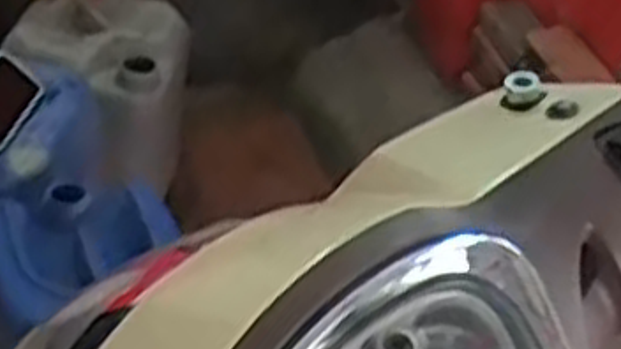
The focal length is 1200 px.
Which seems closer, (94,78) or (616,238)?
(616,238)

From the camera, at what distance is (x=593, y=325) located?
0.462 meters

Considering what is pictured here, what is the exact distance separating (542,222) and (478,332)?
51 millimetres

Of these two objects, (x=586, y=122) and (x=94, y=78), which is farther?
(x=94, y=78)

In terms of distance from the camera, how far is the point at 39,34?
6.377 ft

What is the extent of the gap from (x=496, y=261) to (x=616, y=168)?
8.1 cm

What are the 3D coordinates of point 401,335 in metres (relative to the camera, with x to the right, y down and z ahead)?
(0.031, 0.055, 0.407)

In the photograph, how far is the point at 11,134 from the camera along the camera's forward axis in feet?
5.703

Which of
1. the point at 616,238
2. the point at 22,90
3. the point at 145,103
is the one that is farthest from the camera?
the point at 145,103

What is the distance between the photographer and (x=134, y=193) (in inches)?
63.57

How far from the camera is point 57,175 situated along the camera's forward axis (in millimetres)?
1693

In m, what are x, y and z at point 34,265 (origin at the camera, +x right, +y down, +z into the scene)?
(-0.339, 0.113, 1.518)

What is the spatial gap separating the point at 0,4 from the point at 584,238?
6.082 feet

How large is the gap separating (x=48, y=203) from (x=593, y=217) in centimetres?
125.2

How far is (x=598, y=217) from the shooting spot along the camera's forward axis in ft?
1.538

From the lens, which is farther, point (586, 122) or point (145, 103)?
point (145, 103)

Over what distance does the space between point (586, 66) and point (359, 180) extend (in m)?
1.812

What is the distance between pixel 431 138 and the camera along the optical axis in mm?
500

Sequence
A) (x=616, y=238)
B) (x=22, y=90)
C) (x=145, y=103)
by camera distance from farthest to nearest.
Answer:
(x=145, y=103), (x=22, y=90), (x=616, y=238)

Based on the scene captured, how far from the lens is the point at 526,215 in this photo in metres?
0.450

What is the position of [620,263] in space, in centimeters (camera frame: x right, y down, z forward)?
(12.5, 3.6, 47.2)

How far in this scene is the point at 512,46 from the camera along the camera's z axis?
7.490 ft

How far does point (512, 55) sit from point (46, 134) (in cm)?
95.2
